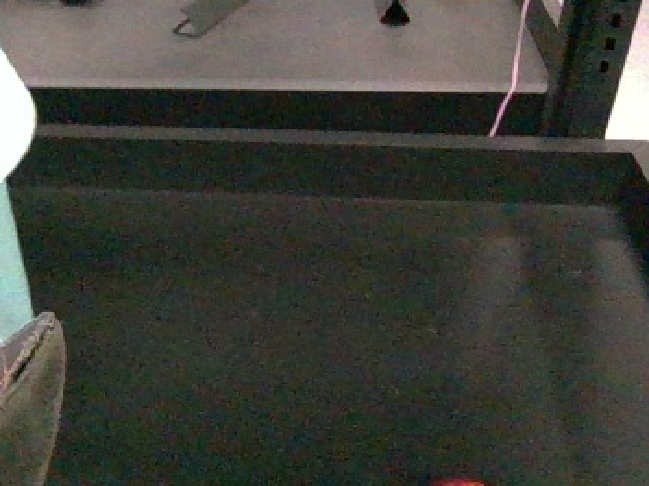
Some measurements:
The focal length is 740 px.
**If you measured from the camera, how much farther would the surface at (213, 15) be than the surface at (328, 462)?
(A) 324 mm
(B) 623 mm**
B

**Please report the distance between the lens and the surface at (47, 333).
(A) 51 mm
(B) 93 mm
(C) 28 mm
(D) 169 mm**
B

**Depth estimate for the surface at (489, 475), please.
(A) 139 mm
(B) 538 mm
(C) 1061 mm
(D) 273 mm**
B

**Tell me the distance from the viewpoint to the surface at (594, 15).
(A) 459 mm
(B) 725 mm**
B

**Tell me how far into the scene the surface at (572, 150) sits, measured from the camera.
(A) 769 mm
(B) 1342 mm**
A

